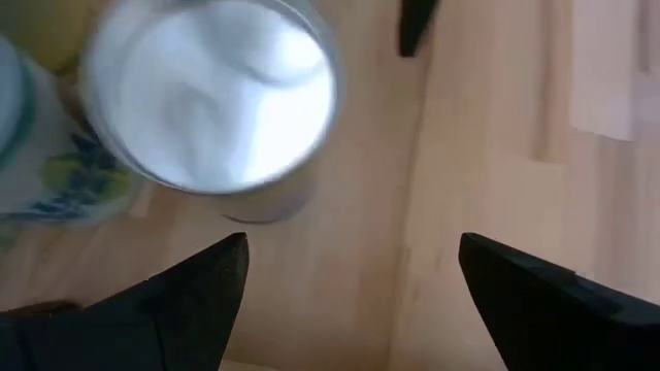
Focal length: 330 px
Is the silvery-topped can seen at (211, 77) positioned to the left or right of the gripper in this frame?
Left, as far as I can tell.
